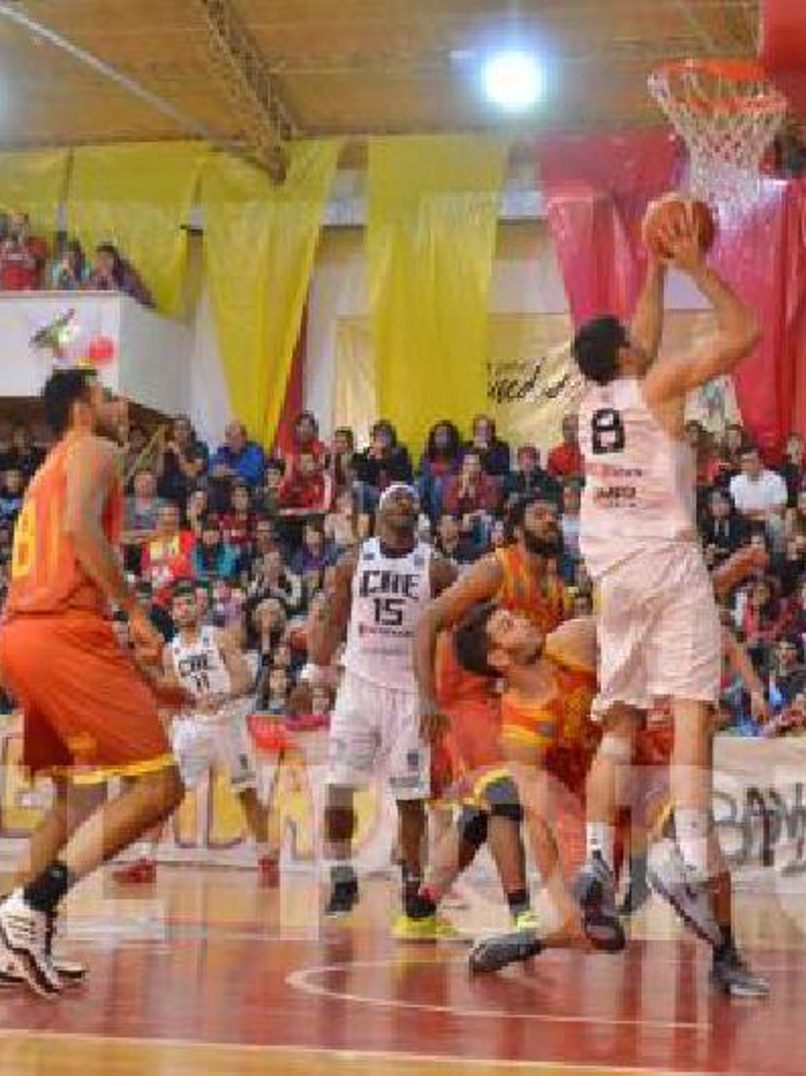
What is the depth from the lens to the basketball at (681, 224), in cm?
764.1
